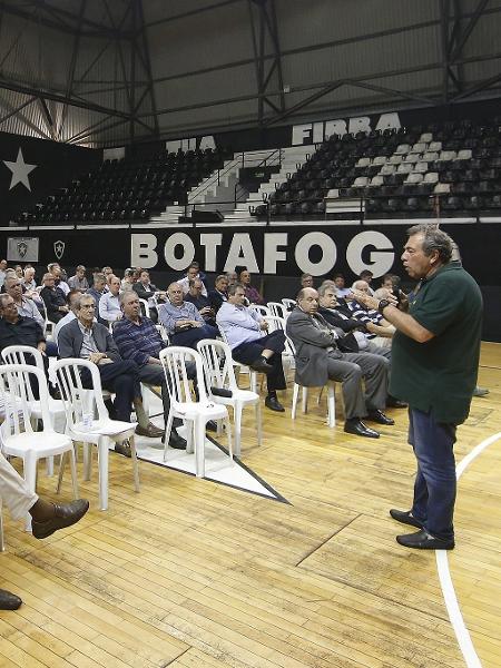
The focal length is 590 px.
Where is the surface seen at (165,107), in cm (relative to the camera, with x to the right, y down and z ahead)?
(-242, -644, 1678)

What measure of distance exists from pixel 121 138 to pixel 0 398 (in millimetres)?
15985

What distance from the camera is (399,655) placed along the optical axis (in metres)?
2.08

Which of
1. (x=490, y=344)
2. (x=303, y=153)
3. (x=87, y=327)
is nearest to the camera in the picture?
(x=87, y=327)

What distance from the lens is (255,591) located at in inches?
96.7

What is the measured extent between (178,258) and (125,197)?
379 centimetres

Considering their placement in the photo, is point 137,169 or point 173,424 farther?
point 137,169

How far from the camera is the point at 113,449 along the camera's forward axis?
4262 mm

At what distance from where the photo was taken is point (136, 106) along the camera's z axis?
17203 millimetres

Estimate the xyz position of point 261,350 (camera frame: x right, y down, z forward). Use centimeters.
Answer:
(10, 15, 533)

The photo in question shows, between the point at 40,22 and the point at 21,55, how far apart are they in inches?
38.0

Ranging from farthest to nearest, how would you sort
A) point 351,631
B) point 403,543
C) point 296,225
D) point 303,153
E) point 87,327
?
1. point 303,153
2. point 296,225
3. point 87,327
4. point 403,543
5. point 351,631

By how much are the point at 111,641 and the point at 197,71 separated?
15.9 m

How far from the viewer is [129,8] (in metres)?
16.0

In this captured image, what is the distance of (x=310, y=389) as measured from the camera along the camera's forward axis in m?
6.19

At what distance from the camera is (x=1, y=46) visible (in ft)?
50.0

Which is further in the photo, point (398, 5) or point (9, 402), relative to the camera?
point (398, 5)

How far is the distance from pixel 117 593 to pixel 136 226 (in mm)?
11640

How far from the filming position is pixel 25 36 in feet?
50.9

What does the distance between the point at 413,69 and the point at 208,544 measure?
41.2ft

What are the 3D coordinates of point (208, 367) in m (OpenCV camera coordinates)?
(-0.31, 0.25, 4.39)

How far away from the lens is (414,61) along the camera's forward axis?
12.8m
